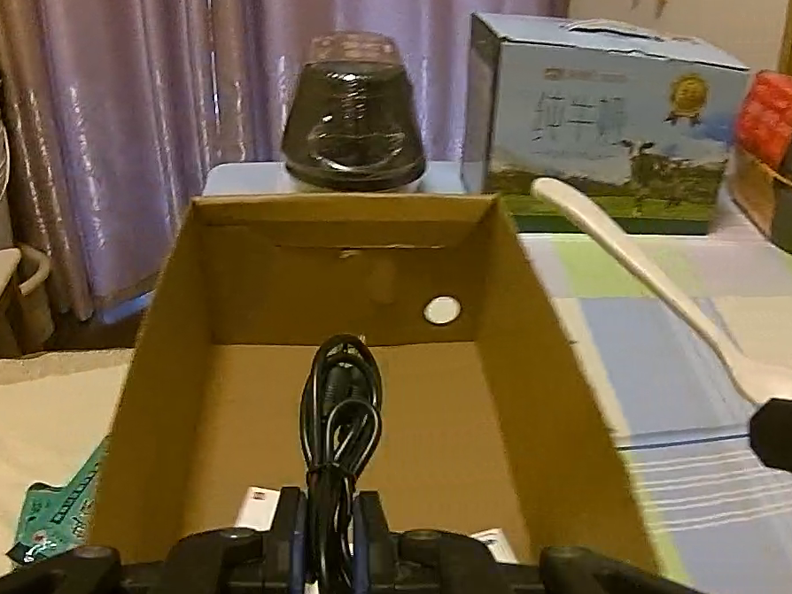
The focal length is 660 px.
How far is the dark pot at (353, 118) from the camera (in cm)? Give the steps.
True size ≈ 10.9 cm
Edges: (289, 111), (415, 111)
Size in pixels = 415 − 289 = 126 px
Distance = focal length × true size / size in pixels = 660 × 10.9 / 126 = 57.1 cm
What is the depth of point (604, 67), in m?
0.532
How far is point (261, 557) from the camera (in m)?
0.102
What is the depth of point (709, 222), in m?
0.642
